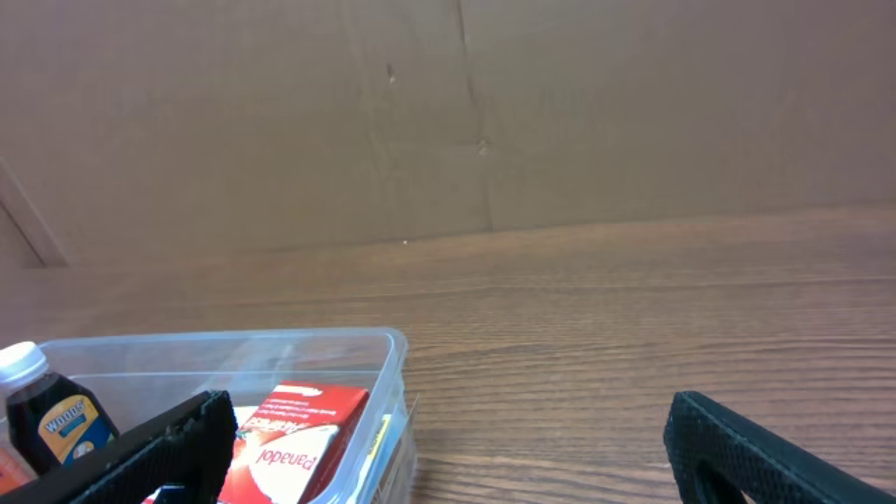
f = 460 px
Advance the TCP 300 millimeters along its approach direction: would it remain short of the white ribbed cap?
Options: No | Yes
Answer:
No
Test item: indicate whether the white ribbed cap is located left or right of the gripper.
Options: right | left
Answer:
left
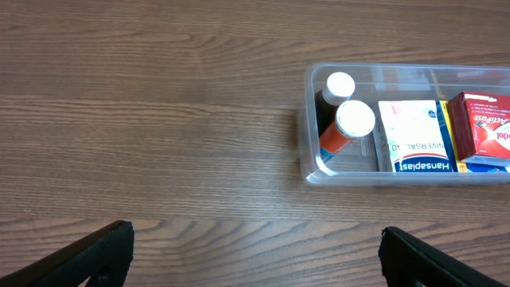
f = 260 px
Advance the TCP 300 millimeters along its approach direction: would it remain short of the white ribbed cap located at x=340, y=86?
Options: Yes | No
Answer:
No
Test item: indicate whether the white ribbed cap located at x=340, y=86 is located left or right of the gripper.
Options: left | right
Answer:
right
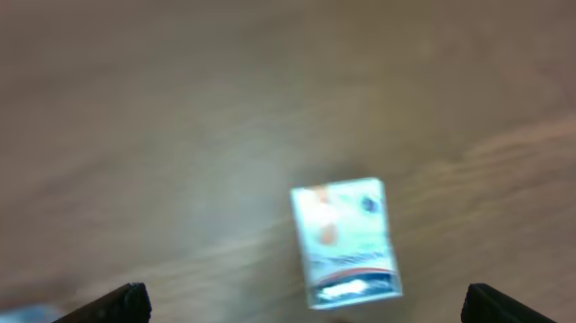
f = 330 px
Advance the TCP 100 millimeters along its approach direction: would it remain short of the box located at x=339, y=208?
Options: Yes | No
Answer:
Yes
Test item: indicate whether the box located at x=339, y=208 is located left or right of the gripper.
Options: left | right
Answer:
right
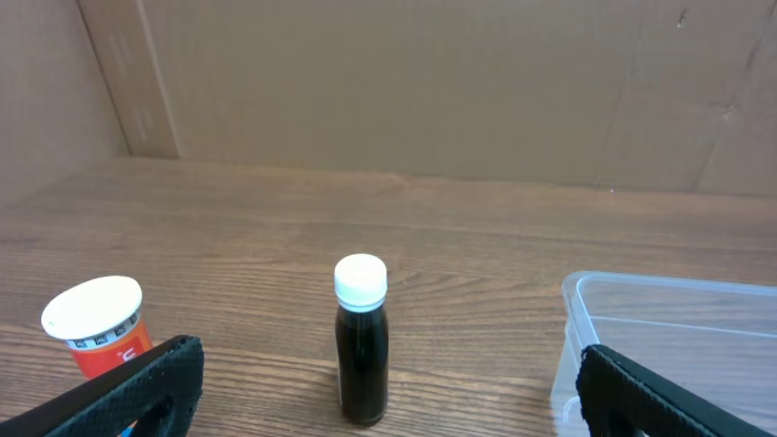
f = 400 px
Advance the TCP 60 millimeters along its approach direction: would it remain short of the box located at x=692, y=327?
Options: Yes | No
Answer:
Yes
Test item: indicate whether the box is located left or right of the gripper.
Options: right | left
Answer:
right
